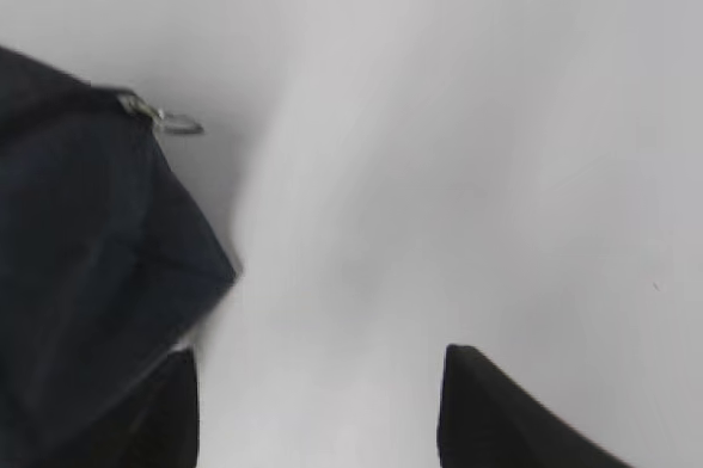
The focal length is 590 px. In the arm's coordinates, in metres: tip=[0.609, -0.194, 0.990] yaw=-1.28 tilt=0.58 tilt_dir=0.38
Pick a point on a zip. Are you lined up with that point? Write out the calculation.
Zip: at (170, 125)
Where the gripper would land: (332, 366)
Gap right in the image ≈ -0.095 m
Gap up in the image ≈ 0.143 m
Image right, in the arm's axes = (cos(yaw), sin(yaw)) = (cos(-1.28), sin(-1.28)) = (0.287, -0.958)
Image up, in the arm's axes = (-sin(yaw), cos(yaw)) = (0.958, 0.287)
Move = gap right * image right + gap up * image up = -0.095 * (0.287, -0.958) + 0.143 * (0.958, 0.287) = (0.110, 0.132) m
Target = tip + move = (0.609, -0.194) + (0.110, 0.132) = (0.719, -0.062) m
Length of the move = sqrt(0.110^2 + 0.132^2) = 0.172 m
Lined up (within 0.02 m)? 0.172 >= 0.02, so no
